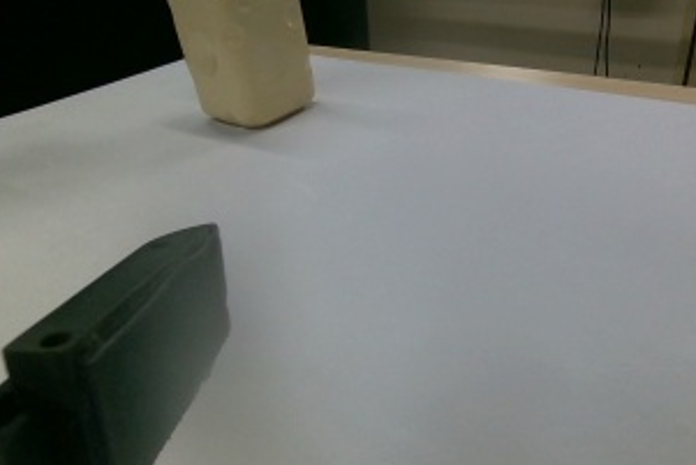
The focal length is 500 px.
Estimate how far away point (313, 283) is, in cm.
24.3
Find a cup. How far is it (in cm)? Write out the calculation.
Position in the image: (243, 47)
Edges: (187, 64), (307, 36)
Size in pixels = sqrt((307 - 187)^2 + (64 - 36)^2) = 123 px
Actual size: about 9.8 cm
Distance from the camera = focal length * actual size / size in pixels = 500 * 9.8 / 123 = 39.8 cm
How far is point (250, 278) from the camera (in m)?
0.251
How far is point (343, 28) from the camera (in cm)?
139.3
